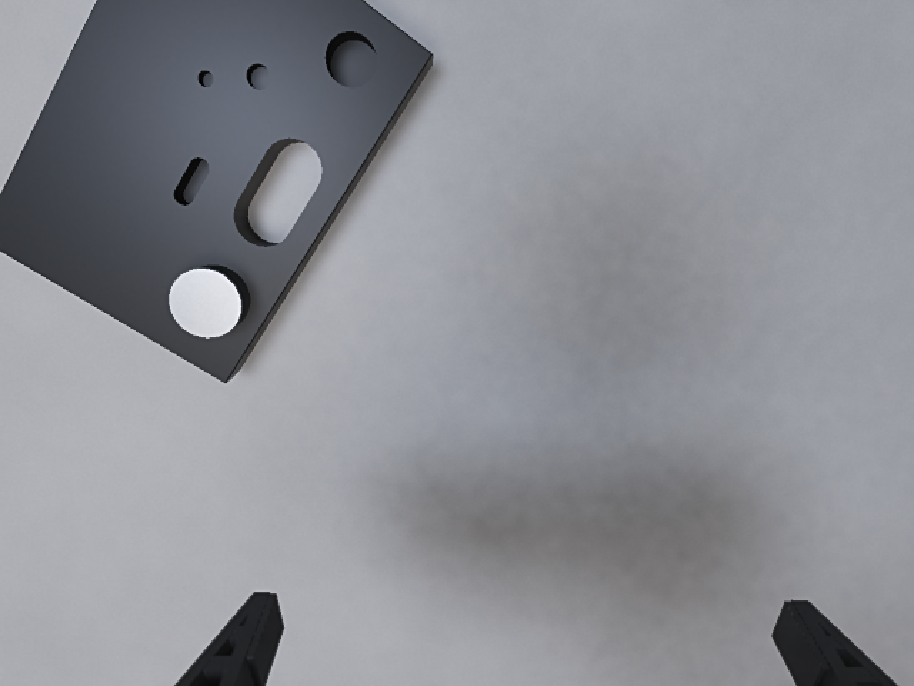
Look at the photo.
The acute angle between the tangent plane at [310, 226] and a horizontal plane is 0 degrees.
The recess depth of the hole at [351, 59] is 1.0 centimeters.
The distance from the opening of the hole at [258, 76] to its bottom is 0.5 centimeters.
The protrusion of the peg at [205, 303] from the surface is 1.0 centimeters.
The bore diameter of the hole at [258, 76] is 0.7 centimeters.
